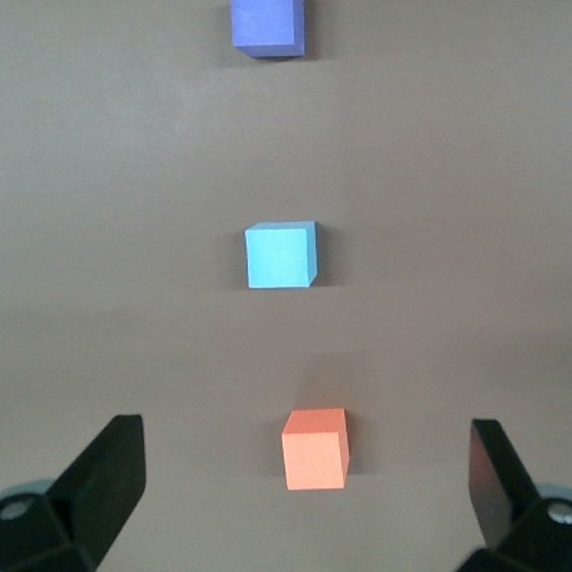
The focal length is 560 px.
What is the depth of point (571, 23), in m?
0.553
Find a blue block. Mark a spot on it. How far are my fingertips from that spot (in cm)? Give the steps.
Where the fingertips would meet: at (312, 431), depth: about 16.4 cm
Blue block: at (267, 6), depth: about 51.8 cm
Ahead = object depth - fingertip depth = 51.8 - 16.4 = 35.4 cm
Right of the fingertips: about -6.6 cm
Down from the fingertips: about -26.7 cm
Total distance = sqrt(ahead^2 + right^2 + down^2) = sqrt(35.4^2 + (-6.6)^2 + (-26.7)^2) = 44.8 cm
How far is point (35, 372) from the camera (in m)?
0.658
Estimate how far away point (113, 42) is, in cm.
59.5
